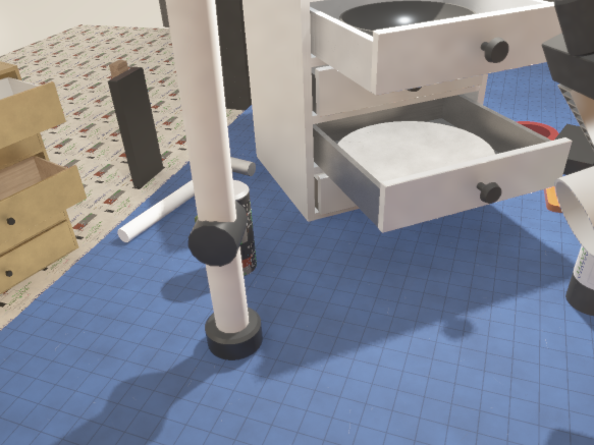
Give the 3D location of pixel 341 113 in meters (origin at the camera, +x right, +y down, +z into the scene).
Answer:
(0.066, -0.162, 0.818)

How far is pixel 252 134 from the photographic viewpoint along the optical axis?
1197 mm

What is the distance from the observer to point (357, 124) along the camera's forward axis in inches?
36.11

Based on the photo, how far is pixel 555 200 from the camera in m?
0.913

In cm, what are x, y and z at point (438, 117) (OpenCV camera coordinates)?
(25.0, -18.5, 97.4)

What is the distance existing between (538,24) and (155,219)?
614 millimetres

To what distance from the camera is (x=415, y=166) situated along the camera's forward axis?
82.0 cm

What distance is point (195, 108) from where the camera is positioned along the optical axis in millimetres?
483

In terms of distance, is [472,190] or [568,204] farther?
[472,190]

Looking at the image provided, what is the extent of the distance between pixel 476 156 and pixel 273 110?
1.108 ft

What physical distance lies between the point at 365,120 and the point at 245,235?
0.318 m

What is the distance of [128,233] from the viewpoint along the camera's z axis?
0.852m

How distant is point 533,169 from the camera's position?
2.397 feet

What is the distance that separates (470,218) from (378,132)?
0.204 m

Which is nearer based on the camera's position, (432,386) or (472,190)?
(432,386)

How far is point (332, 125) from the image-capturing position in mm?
900
